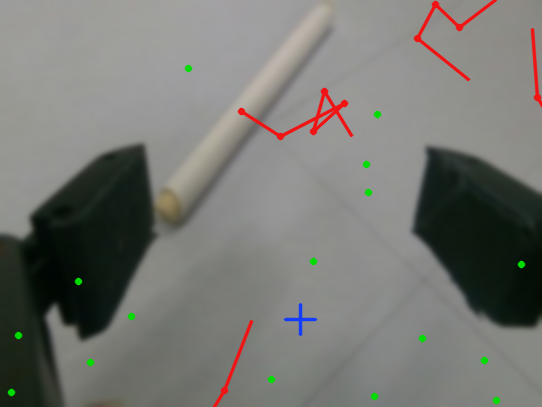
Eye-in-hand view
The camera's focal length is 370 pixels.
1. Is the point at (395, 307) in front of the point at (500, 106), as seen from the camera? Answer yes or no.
Yes
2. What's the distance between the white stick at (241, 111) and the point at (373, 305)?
~0.095 m
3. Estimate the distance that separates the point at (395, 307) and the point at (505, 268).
~0.063 m
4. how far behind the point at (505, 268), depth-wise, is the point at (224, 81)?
~0.104 m
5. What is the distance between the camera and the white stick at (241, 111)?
~0.158 m
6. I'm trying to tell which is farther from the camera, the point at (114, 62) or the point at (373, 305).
The point at (114, 62)
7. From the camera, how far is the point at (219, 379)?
~0.116 m
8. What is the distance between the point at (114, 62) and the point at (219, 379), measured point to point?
~0.154 m
